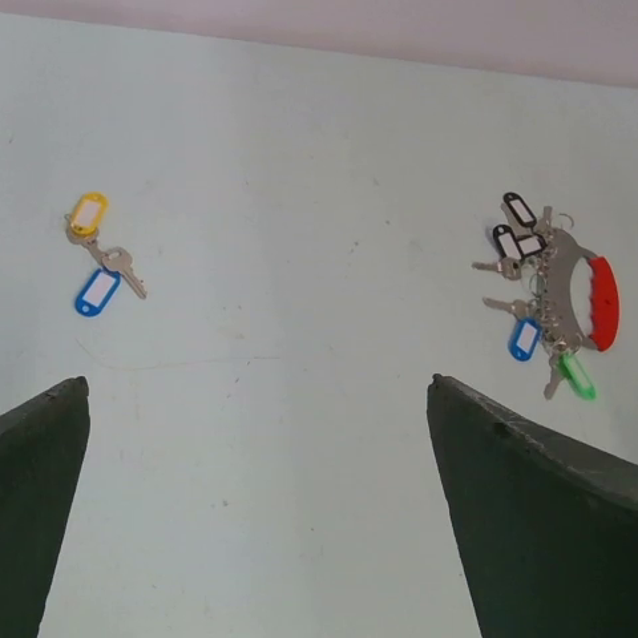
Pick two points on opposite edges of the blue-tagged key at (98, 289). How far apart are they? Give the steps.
Actual size ≈ 4.1 cm
Endpoints: (82, 313), (110, 273)
Apparent size = sqrt((110 - 82)^2 + (313 - 273)^2) = 49 px
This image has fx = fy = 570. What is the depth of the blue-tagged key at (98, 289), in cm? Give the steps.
Depth = focal length * actual size / apparent size = 570 * 4.1 / 49 = 47.7 cm
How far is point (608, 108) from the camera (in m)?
0.741
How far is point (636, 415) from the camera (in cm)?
53.0
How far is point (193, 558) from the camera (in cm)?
39.5
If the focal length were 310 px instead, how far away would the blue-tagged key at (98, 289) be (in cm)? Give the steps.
Depth = focal length * actual size / apparent size = 310 * 4.1 / 49 = 25.9 cm
